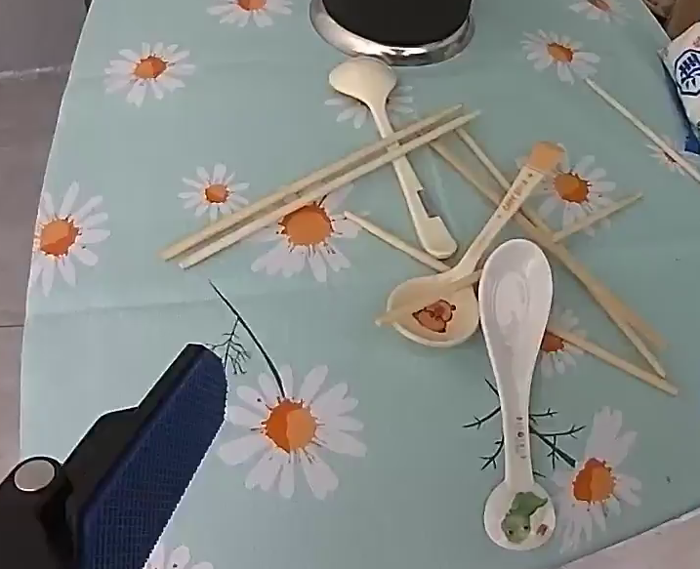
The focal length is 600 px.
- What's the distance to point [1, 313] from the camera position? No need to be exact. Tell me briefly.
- The scene depth at point [1, 313] is 119 cm.
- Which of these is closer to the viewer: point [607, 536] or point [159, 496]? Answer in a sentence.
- Looking at point [607, 536] and point [159, 496], the camera sits closer to point [159, 496].
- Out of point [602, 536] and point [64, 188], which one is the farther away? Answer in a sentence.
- In terms of distance to the camera, between point [602, 536] and point [64, 188] the larger belongs to point [64, 188].
